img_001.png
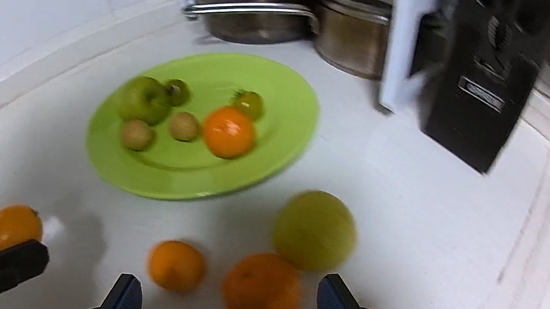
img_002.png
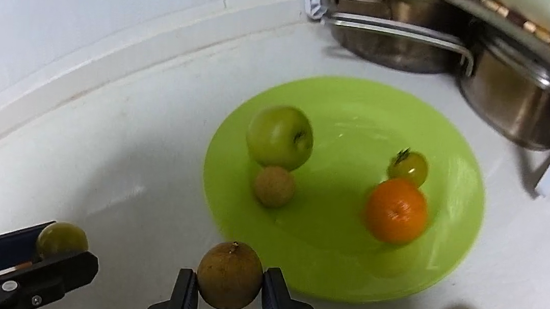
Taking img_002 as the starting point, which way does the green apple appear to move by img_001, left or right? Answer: Left.
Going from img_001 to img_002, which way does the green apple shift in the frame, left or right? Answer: Right.
